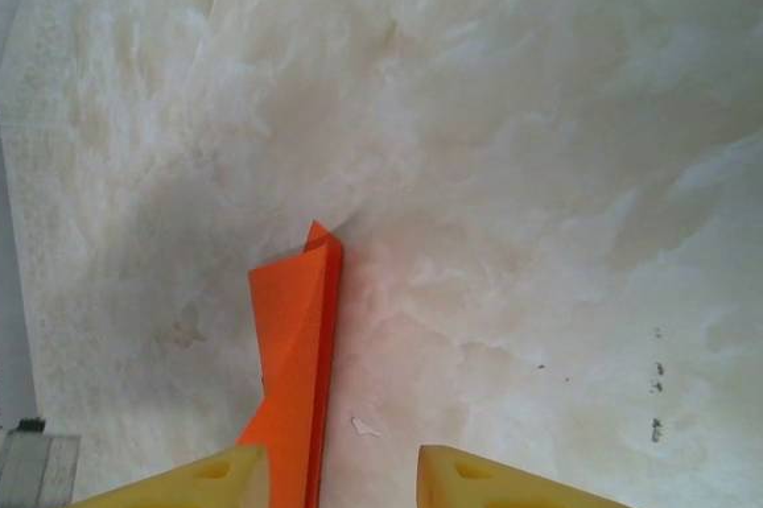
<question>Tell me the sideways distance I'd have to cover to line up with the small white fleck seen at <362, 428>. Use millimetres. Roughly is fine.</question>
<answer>right 9 millimetres</answer>
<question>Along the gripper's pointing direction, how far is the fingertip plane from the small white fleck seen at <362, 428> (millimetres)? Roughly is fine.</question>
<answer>99 millimetres</answer>
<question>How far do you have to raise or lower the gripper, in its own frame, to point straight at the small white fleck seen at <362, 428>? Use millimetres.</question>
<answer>down 80 millimetres</answer>
